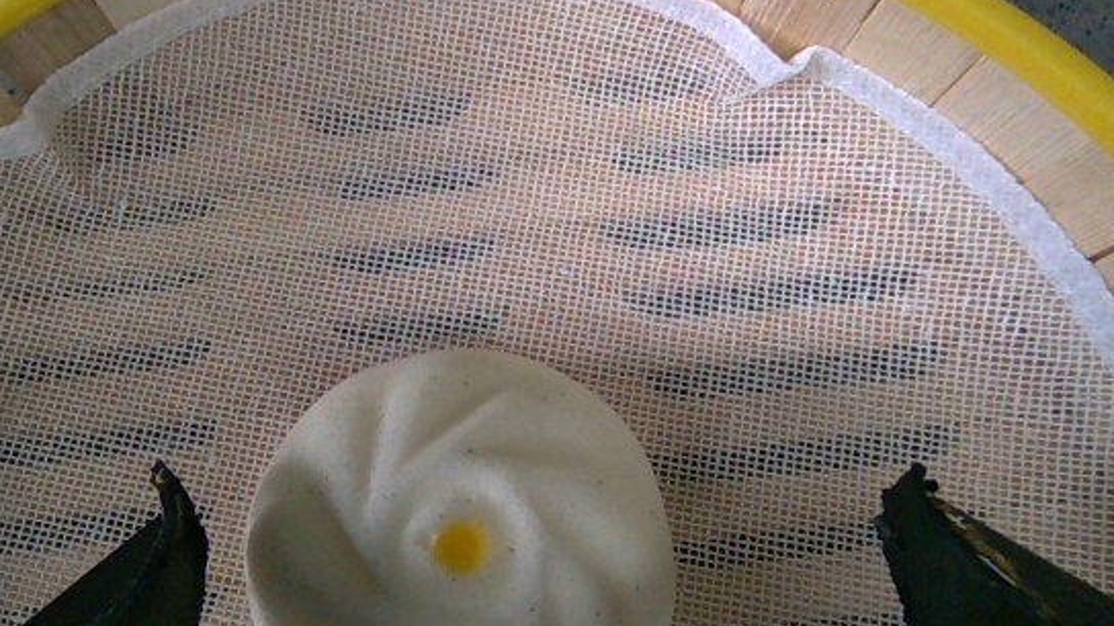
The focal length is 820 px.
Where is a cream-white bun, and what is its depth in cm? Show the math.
Position in the image: (461, 545)
Edge pixels: (254, 621), (663, 519)
Apparent size = √((663 - 254)² + (621 - 519)²) = 422 px
Actual size ≈ 5.1 cm
Depth = focal length · actual size / apparent size = 820 · 5.1 / 422 = 9.9 cm
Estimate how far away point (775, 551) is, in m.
0.12
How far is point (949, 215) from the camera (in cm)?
12.4
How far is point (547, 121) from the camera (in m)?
0.14
